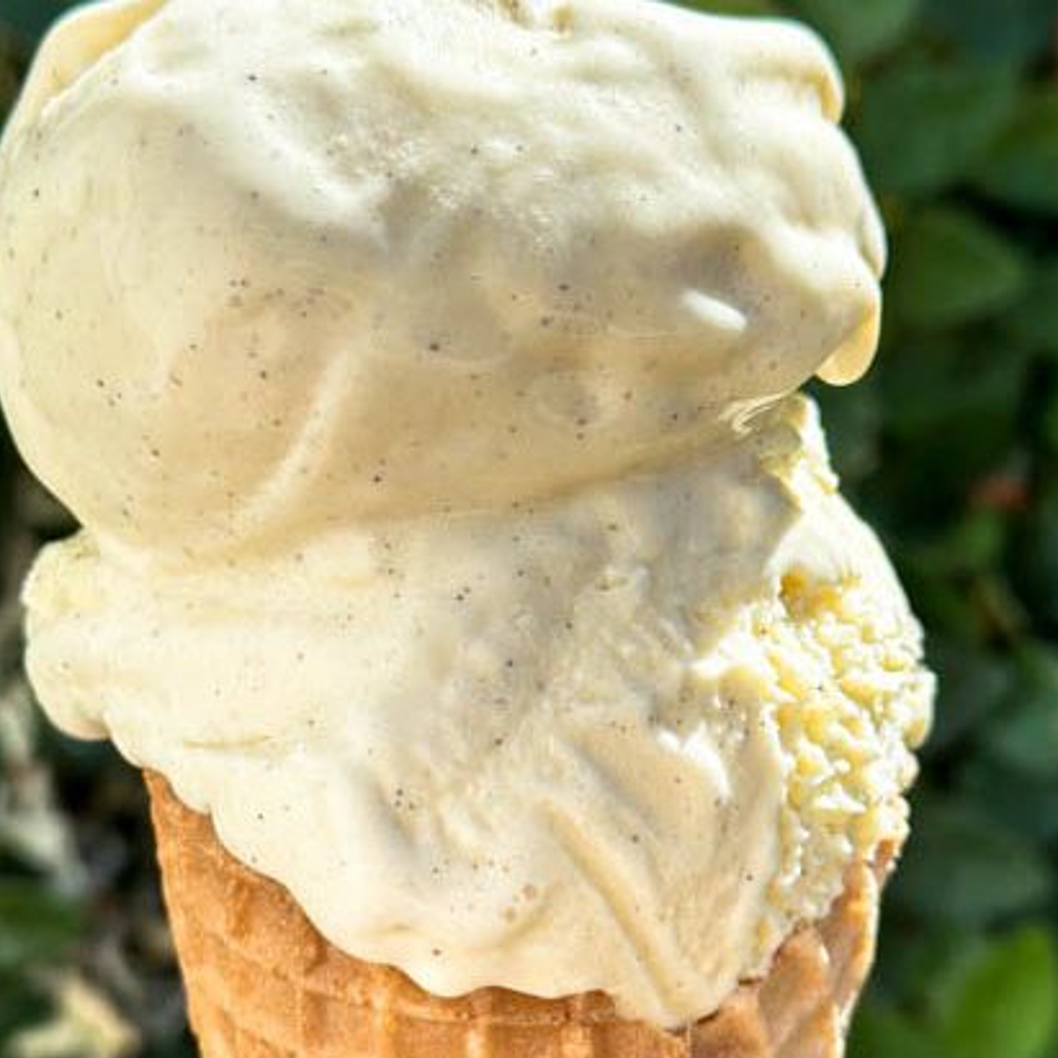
Q1. Longest side of the bottom scoop of ice cream at (529, 716) — how long?
A. 0.067 metres B. 0.275 metres C. 0.033 metres D. 0.136 metres
A1. A

Q2. Could you estimate how far the bottom scoop of ice cream at (529, 716) is from the camera?
A. 0.065 metres B. 0.119 metres C. 0.217 metres
A2. C

